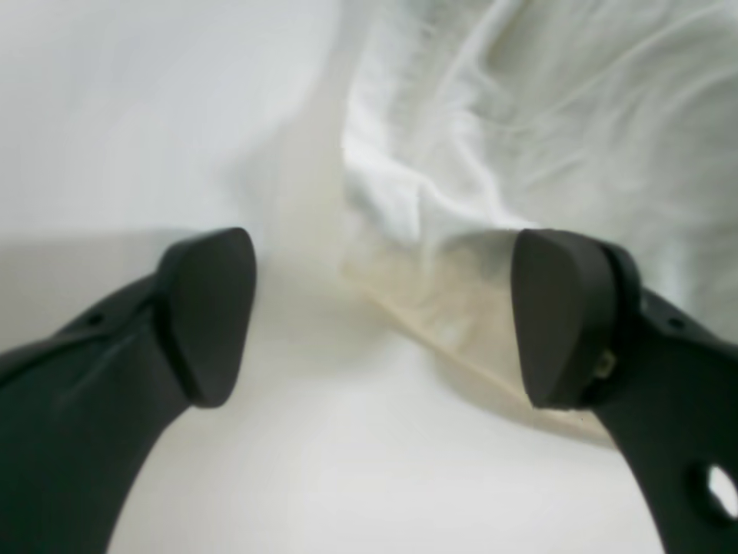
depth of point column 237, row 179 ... 11.3 centimeters.
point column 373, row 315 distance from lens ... 11.9 centimeters.
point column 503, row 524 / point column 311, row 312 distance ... 8.5 centimeters.
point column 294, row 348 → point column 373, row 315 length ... 2.4 centimeters.
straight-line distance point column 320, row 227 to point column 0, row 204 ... 7.5 centimeters.
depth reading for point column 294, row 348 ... 11.5 centimeters.
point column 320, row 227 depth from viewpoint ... 11.9 centimeters.
